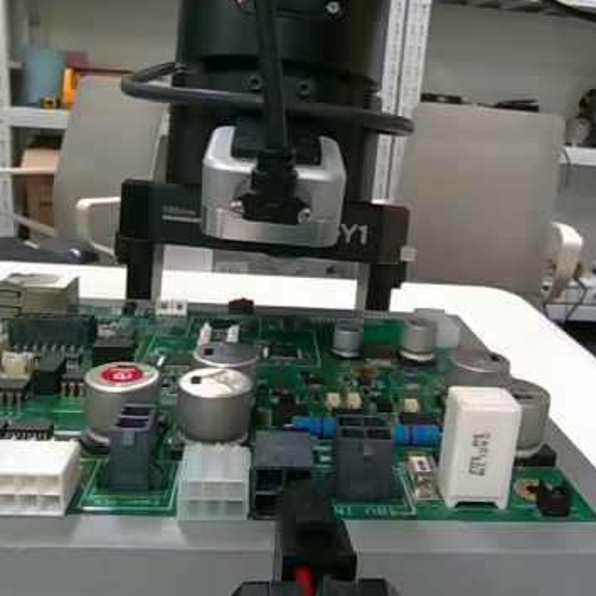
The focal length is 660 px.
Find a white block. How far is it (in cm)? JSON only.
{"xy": [478, 448], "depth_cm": 14.4}
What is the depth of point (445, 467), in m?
0.149
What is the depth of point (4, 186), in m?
1.928
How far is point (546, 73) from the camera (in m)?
2.762
